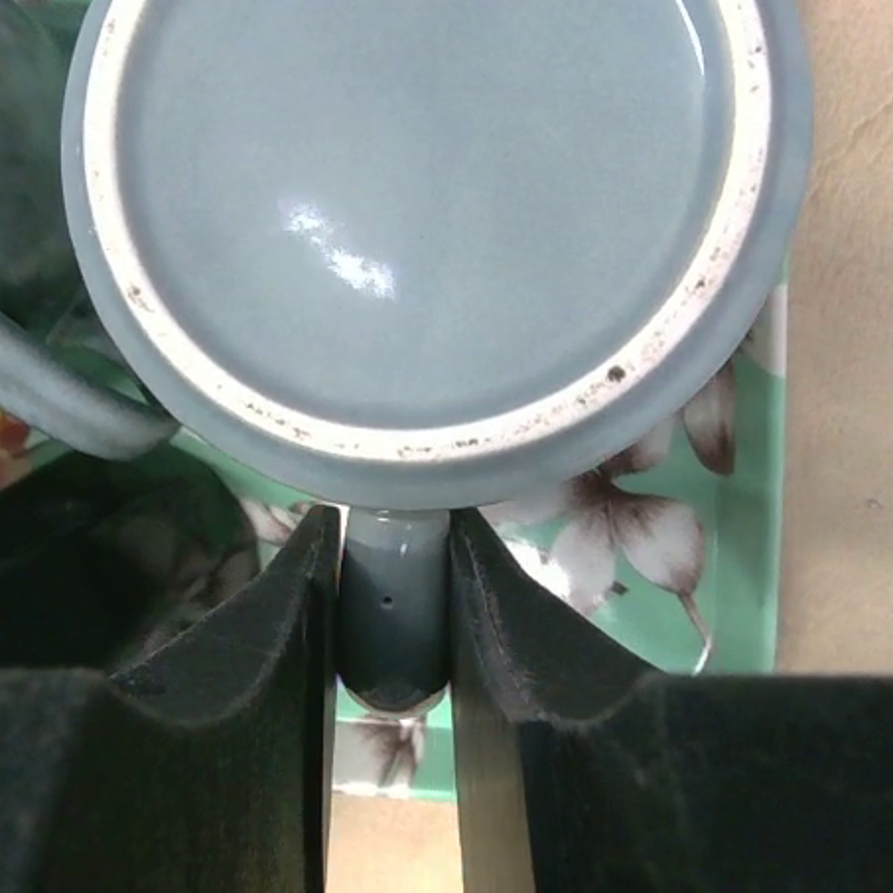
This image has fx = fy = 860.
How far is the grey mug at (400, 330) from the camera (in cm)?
11.3
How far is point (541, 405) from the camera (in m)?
0.107
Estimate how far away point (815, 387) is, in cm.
19.8
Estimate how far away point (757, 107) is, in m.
0.102
